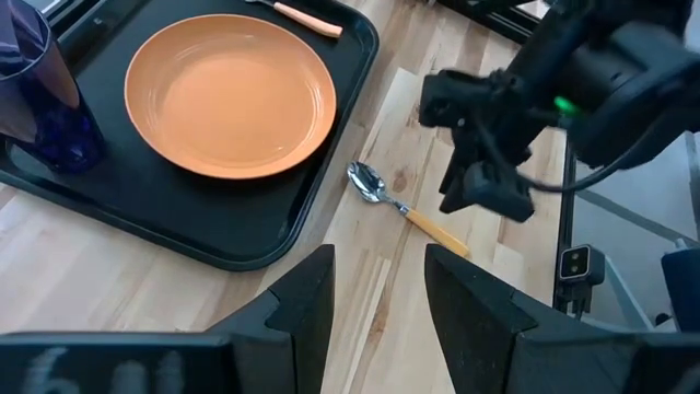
Q: My fingers vs the tray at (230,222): how far apart, left to right? Report lengths in millimeters. Leave out the unit. Use signs: + is right.
A: -153
Q: For alignment with the cup, how should the TCP move across and up or down in its own frame? Report lengths in millimeters. Leave out the unit. Count right and up as positive.
A: [-281, 15]
Q: Do the fingers need to come up or go down in the wrist cam's view to aim at the plate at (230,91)?
A: up
Q: Which side of the fingers is the slim orange handle at (427,224) on, and how far over? Report lengths in millimeters. Leave out the unit. Positive means right.
A: 89
Q: So if I just push forward from here, do I pass within 40 mm of the spoon at (370,185)? (yes/no)
A: No.
Q: how much to nudge the hand left or right for the plate
Report lengths in millimeters. Leave out the unit. Use signs: + is right.
A: -177
